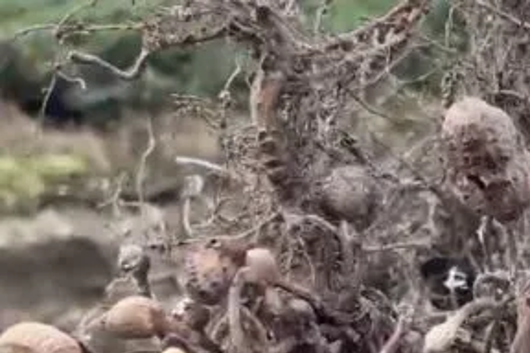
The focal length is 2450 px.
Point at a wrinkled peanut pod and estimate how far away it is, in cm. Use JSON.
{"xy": [490, 160], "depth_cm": 55.4}
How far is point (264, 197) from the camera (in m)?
0.592
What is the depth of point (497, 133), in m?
0.550
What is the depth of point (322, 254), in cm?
58.8
